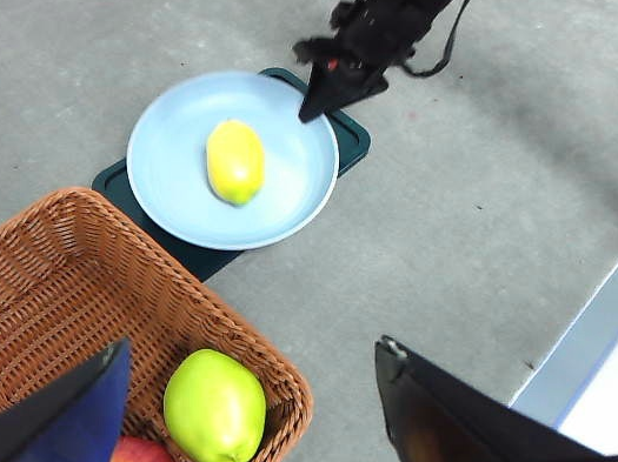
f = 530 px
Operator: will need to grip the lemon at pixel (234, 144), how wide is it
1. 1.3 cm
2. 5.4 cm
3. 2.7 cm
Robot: 2. 5.4 cm
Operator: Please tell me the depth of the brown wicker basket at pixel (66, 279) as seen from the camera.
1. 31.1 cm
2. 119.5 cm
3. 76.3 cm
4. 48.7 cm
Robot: 4. 48.7 cm
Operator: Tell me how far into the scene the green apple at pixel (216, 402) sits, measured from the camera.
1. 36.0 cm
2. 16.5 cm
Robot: 1. 36.0 cm
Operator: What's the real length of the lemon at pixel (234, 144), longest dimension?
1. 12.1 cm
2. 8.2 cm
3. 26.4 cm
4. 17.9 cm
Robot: 2. 8.2 cm
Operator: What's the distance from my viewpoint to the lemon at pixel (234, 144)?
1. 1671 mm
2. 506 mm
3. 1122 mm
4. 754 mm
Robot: 2. 506 mm
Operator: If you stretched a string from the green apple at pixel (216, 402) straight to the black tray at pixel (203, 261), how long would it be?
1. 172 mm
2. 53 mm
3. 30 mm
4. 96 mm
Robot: 1. 172 mm
